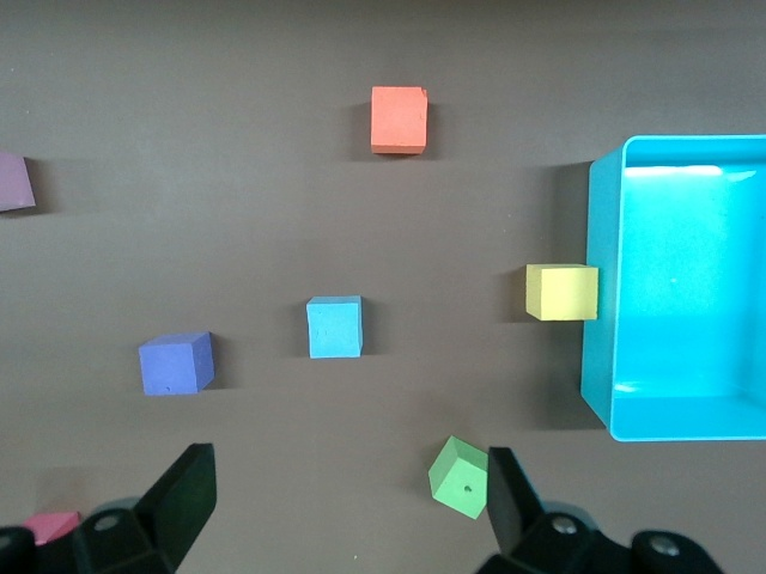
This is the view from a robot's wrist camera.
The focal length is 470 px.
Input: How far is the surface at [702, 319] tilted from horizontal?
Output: 1°
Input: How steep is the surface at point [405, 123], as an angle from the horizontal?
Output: 7°
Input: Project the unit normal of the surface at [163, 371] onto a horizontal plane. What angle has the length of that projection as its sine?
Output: 1°
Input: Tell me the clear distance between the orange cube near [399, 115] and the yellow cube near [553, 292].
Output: 18.1cm
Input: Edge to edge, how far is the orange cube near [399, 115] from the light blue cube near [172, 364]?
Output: 29.7cm
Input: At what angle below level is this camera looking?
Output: 83°
